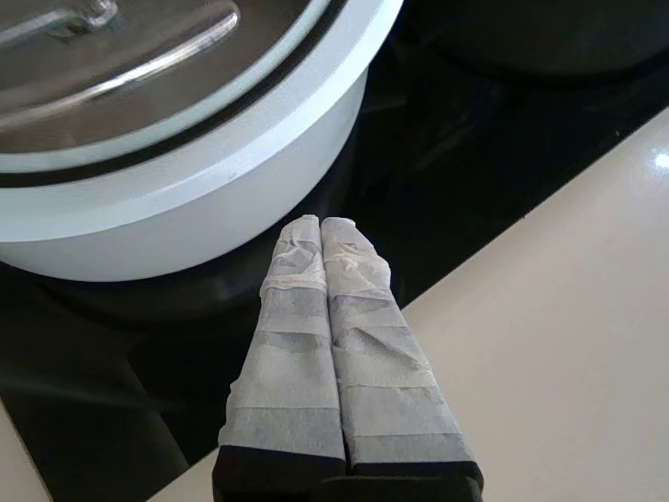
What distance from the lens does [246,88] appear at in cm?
20.1

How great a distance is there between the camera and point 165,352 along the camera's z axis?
0.28 meters

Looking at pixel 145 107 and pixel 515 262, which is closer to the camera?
pixel 145 107

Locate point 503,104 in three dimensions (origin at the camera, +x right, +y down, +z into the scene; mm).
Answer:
(114, -100, 354)

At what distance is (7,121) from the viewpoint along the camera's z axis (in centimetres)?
13.3

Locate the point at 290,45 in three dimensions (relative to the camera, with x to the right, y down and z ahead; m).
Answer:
(-0.019, -0.086, 0.207)

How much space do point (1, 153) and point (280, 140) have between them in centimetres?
11.4

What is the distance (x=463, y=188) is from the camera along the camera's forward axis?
12.97 inches

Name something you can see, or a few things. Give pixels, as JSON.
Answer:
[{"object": "lid", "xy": [20, 74]}]

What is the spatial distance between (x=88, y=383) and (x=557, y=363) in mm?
271

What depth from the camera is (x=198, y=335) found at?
0.29 m

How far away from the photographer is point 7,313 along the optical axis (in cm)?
28.2

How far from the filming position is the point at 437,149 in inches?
13.33

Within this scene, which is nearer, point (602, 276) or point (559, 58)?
point (602, 276)

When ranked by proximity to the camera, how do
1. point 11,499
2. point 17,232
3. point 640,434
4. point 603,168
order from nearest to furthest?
1. point 17,232
2. point 11,499
3. point 640,434
4. point 603,168

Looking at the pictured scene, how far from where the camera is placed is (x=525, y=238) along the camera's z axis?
12.58 inches

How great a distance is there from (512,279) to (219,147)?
7.86 inches

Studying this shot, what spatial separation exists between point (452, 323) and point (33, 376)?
0.25 metres
